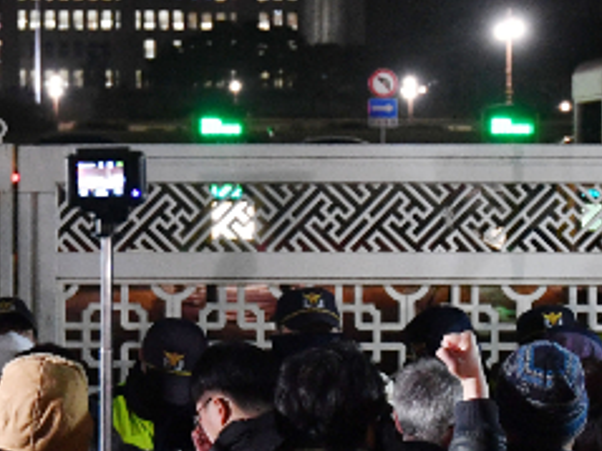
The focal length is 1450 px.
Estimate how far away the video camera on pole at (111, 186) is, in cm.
379.5
